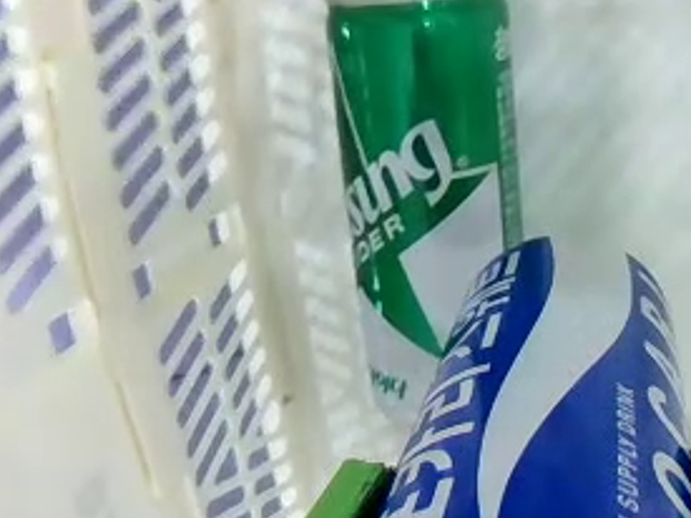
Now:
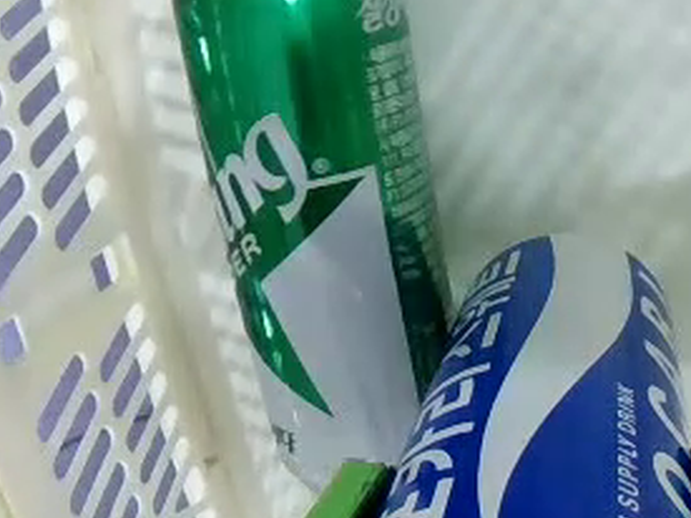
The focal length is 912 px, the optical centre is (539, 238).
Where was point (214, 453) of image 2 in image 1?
[291, 392]
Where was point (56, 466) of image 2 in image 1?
[169, 386]
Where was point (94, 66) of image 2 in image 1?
[223, 64]
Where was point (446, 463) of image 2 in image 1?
on the gripper
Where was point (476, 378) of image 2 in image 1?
on the gripper
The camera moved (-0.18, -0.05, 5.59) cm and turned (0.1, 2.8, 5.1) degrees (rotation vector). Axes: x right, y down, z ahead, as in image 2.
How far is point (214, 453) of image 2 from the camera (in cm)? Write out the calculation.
In image 1: (291, 392)
Lens distortion: too large to triangulate
Depth ≈ 27.4 cm
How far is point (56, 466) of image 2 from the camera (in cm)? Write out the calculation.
In image 1: (169, 386)
Lens distortion: too large to triangulate
Depth ≈ 20.1 cm
